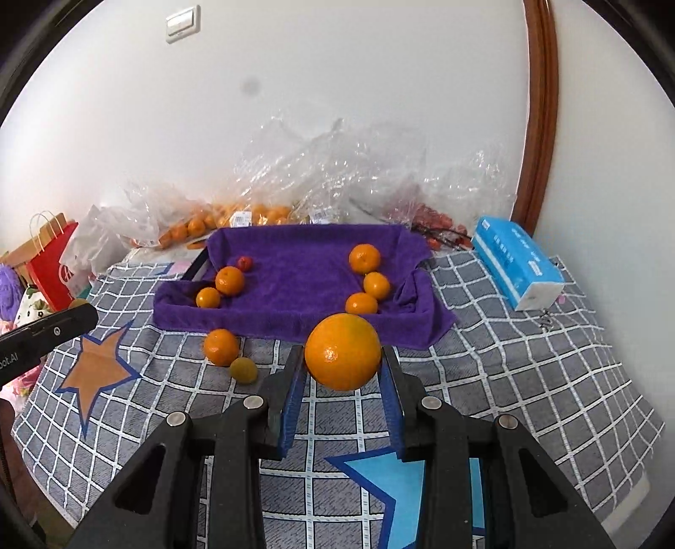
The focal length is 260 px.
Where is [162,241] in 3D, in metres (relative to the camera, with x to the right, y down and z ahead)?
(-0.366, -0.094, 0.433)

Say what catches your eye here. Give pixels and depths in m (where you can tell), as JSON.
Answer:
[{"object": "blue tissue pack", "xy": [517, 262], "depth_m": 0.285}, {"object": "grey checked cloth", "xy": [527, 358], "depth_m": 0.234}, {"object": "red paper bag", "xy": [52, 262]}, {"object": "tray", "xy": [294, 320], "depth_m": 0.265}, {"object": "greenish fruit", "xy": [242, 370], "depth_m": 0.230}, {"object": "small red fruit", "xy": [244, 262], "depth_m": 0.364}]

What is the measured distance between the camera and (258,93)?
0.395 m

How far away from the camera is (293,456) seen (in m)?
0.178

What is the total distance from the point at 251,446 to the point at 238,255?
1.285 ft

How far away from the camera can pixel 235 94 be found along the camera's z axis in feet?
1.281

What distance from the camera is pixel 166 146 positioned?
0.440m

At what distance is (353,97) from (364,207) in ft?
0.779

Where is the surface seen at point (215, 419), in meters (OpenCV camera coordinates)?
(-0.042, 0.044, 0.071)

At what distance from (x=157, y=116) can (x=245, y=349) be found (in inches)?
22.66

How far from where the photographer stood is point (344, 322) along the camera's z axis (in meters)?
0.109

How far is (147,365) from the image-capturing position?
237mm

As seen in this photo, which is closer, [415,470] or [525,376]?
[415,470]

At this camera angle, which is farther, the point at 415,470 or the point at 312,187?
the point at 312,187

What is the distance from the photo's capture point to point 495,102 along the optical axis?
1.267ft

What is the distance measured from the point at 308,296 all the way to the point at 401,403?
0.262 m

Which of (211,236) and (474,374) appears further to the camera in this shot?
(211,236)

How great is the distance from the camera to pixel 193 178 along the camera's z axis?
500 millimetres
